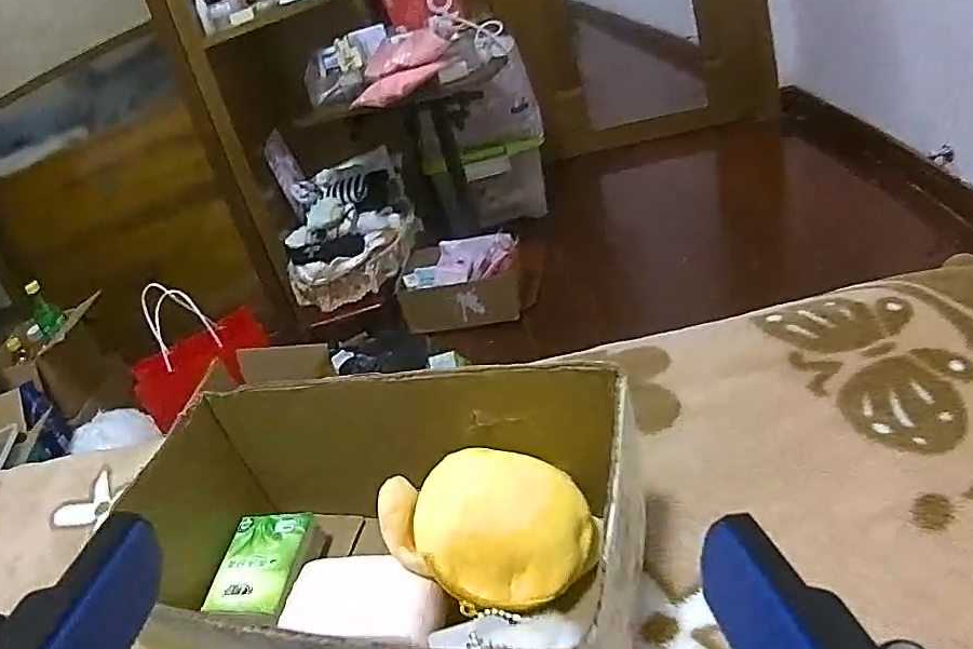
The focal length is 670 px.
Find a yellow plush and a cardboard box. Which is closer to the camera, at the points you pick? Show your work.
Yellow plush: pixel (497, 527), depth ≈ 28.9 cm
Cardboard box: pixel (251, 449), depth ≈ 39.3 cm
Comparison: 28.9 < 39.3
Closer: yellow plush
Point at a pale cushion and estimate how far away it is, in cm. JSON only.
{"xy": [365, 595], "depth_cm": 29.2}
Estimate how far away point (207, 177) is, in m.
1.409
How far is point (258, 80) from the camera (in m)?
1.419
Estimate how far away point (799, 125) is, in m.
1.825
